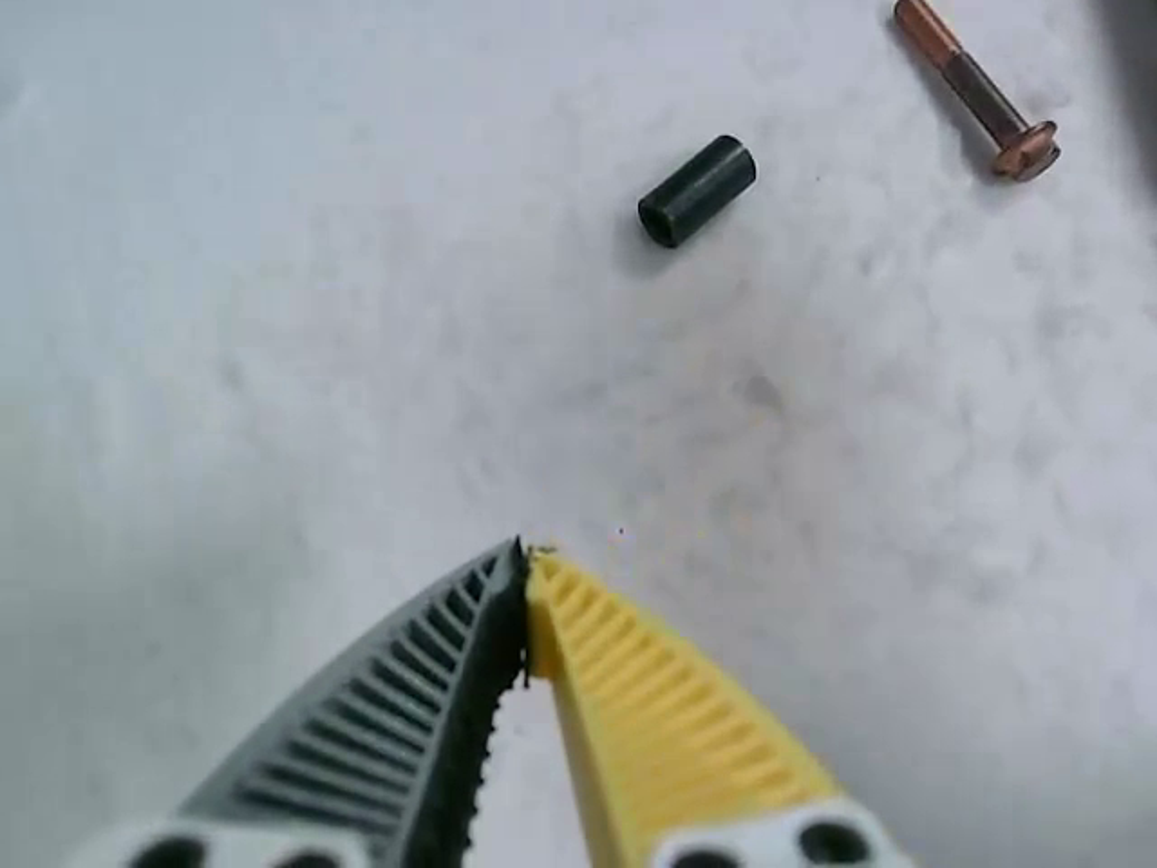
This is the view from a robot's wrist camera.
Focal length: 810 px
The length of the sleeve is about 4 centimetres.
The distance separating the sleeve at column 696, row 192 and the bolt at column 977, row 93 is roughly 10 centimetres.
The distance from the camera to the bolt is 26 centimetres.
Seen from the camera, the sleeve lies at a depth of 24 centimetres.
